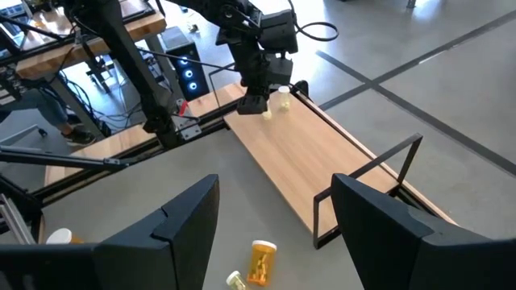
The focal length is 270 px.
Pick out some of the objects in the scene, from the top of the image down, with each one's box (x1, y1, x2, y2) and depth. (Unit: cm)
1. black computer tower: [161, 27, 210, 101]; 145.7 cm
2. black shoe: [67, 114, 84, 127]; 216.3 cm
3. black shoe: [61, 128, 96, 146]; 207.6 cm

